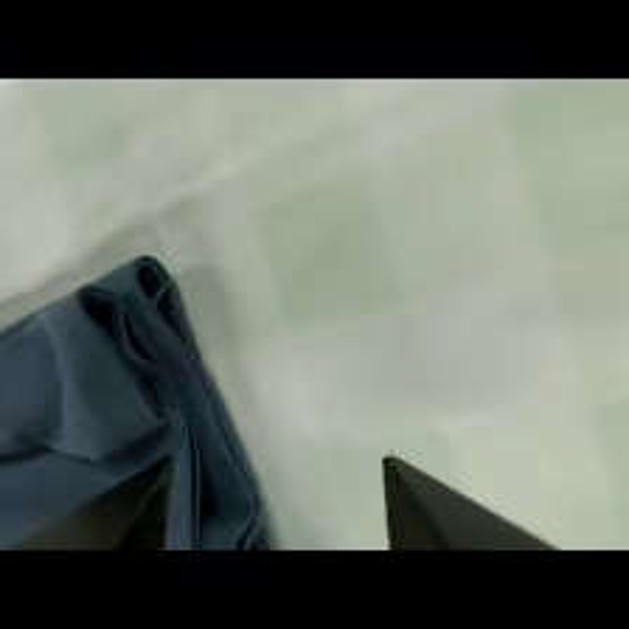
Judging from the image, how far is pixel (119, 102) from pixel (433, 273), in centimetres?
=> 12.6 centimeters
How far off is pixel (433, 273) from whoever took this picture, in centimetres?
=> 18.1 centimeters
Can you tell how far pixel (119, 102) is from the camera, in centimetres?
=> 22.5 centimeters
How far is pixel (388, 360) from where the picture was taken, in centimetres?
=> 19.3 centimeters
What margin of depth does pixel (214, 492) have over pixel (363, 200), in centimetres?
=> 4.3 centimeters
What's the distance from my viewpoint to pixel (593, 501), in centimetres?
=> 16.9 centimeters
